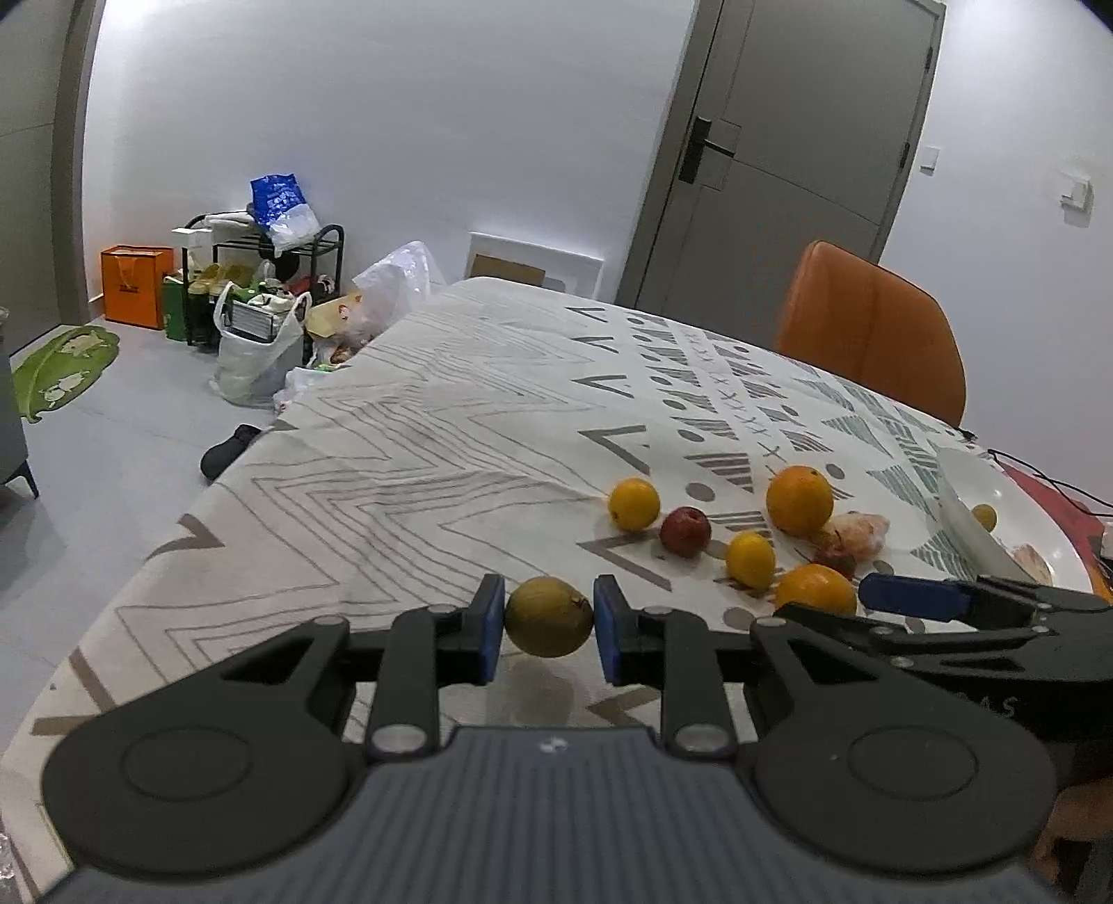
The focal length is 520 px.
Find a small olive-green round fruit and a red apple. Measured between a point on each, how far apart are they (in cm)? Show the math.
Small olive-green round fruit: at (547, 610), depth ≈ 13.1 cm
Red apple: at (686, 532), depth ≈ 23.5 cm
Gap in the image plane ≈ 6.4 cm
Depth gap = 23.5 − 13.1 = 10.4 cm
Straight-line distance = √(gap in the image plane² + depth gap²) = √(6.4² + 10.4²) = 12.2 cm
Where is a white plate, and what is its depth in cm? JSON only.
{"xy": [972, 481], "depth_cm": 36.8}
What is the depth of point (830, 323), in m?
0.743
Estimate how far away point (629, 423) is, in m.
0.318
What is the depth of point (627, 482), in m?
0.245
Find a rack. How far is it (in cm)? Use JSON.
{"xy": [330, 240], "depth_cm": 160.1}
